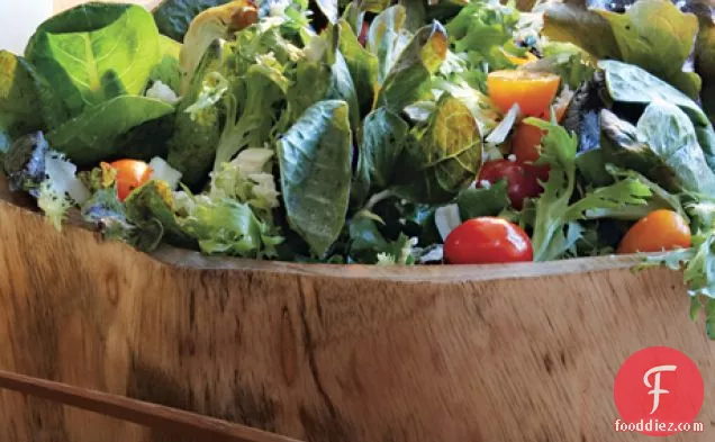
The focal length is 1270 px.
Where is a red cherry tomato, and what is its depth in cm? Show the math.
Pixel: (488, 243)
Opposite edges: (444, 243), (531, 242)
Size in pixels = √((531 − 444)² + (243 − 242)²) = 87 px
Actual size ≈ 2.7 cm
Depth = focal length × actual size / size in pixels = 1270 × 2.7 / 87 = 39.4 cm
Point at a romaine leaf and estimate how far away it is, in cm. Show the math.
Pixel: (317, 173)
Opposite edges: (313, 252), (320, 101)
Size in pixels = √((320 − 313)² + (252 − 101)²) = 151 px
Actual size ≈ 4.8 cm
Depth = focal length × actual size / size in pixels = 1270 × 4.8 / 151 = 40.4 cm
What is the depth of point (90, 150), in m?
0.445
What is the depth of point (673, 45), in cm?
45.5
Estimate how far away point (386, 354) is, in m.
0.384
